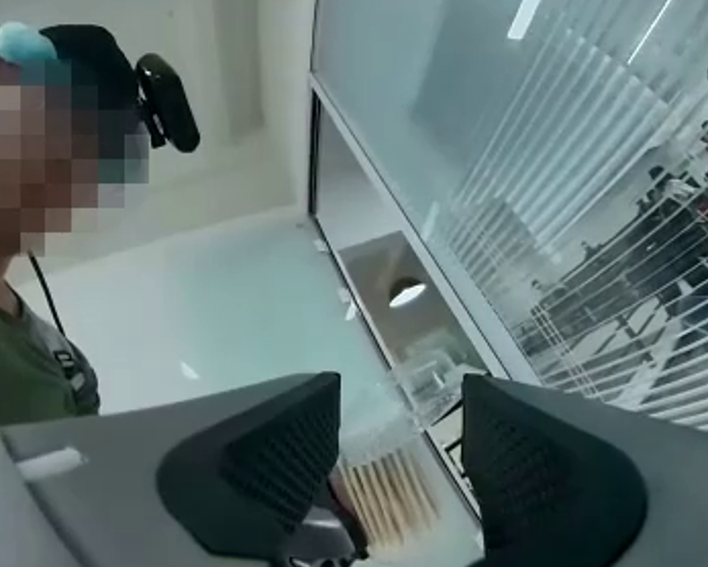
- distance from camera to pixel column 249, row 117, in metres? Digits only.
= 2.0
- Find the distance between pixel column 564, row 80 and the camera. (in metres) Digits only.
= 0.3
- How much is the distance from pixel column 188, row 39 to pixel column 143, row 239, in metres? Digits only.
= 1.2
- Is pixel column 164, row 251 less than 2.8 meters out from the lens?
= yes
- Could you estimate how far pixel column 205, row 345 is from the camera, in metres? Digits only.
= 1.4
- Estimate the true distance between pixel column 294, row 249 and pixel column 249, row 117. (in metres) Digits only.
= 1.1
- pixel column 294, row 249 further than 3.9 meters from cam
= no
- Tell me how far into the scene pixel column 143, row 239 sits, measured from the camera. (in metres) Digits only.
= 1.6
